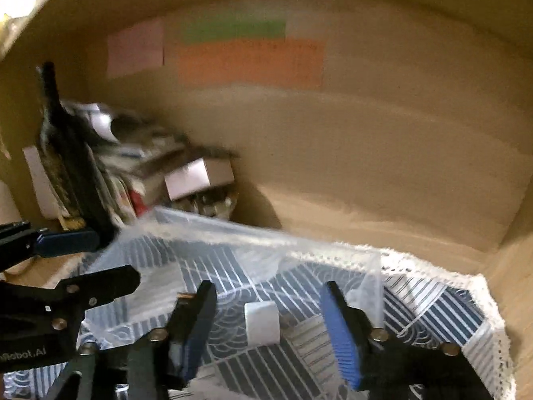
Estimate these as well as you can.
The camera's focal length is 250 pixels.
> Point to a white block, then give the depth in cm.
x=261, y=322, 21cm
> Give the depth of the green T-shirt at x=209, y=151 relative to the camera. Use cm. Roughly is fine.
No green T-shirt in this image
> How far into the scene is the box at x=258, y=250, counting from the camera? Use cm. Roughly is fine.
30cm
> Compute the depth of the scale at x=52, y=29 in camera coordinates. Use cm. Roughly is fine.
Scale not found
